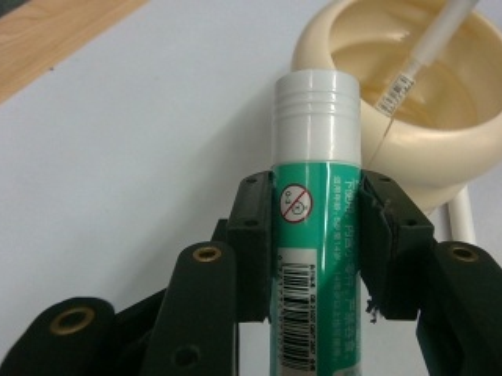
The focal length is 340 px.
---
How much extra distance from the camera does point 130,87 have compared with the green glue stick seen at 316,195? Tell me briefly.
Something like 170 millimeters.

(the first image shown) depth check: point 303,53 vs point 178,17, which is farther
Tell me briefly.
Point 178,17 is further away.

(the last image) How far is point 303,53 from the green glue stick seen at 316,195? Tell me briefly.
Around 83 millimeters.

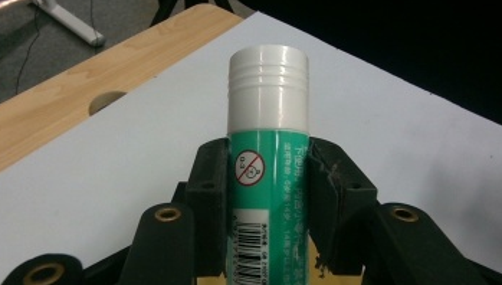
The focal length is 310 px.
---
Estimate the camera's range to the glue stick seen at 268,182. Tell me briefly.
I'd estimate 90 millimeters.

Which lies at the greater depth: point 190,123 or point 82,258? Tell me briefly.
That would be point 190,123.

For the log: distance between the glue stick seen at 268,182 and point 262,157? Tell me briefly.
Straight line: 7 millimeters.

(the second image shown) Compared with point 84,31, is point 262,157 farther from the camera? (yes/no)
No

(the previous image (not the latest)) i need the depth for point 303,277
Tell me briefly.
Depth: 81 millimeters.

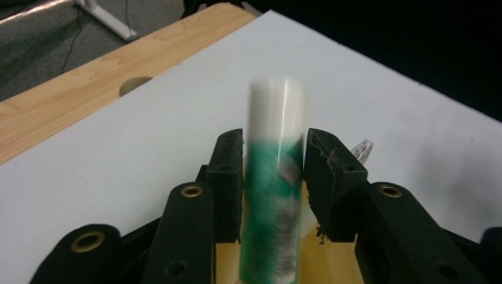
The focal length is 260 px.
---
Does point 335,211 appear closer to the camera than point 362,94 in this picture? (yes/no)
Yes

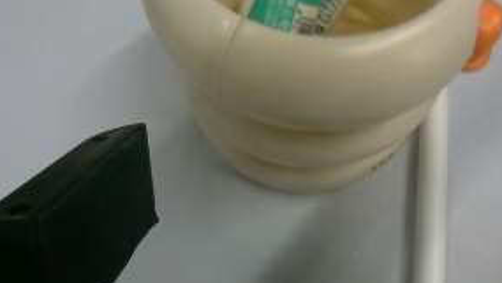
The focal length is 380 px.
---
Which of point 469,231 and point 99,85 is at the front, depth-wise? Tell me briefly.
Point 469,231 is closest.

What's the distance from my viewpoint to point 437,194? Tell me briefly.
It's roughly 157 millimeters from the lens.

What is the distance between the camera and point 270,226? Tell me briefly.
Depth: 168 millimeters.

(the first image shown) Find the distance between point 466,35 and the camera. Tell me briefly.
Close to 151 millimeters.

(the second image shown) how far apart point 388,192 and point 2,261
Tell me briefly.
~301 millimeters

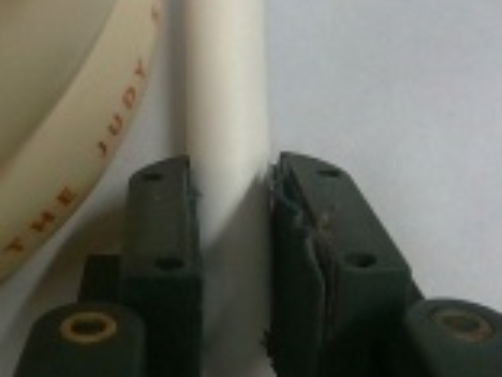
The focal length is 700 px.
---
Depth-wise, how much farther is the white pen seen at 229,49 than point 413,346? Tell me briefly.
About 25 millimeters.

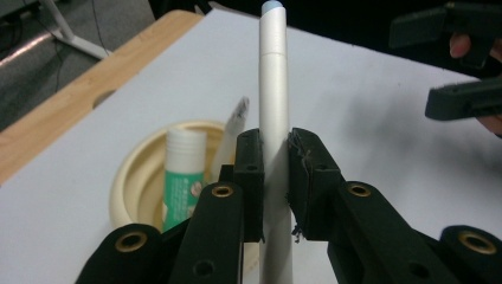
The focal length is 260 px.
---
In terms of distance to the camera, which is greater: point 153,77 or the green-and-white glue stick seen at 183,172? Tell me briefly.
Point 153,77 is deeper.

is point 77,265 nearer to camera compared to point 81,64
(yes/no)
Yes

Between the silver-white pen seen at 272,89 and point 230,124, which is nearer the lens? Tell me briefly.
The closer one is the silver-white pen seen at 272,89.

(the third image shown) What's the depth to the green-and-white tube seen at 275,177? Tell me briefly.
That's 89 millimeters.

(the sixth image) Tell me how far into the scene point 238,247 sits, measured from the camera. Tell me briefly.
It's 52 millimeters away.

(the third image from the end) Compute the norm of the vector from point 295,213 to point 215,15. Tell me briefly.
Looks like 104 millimeters.

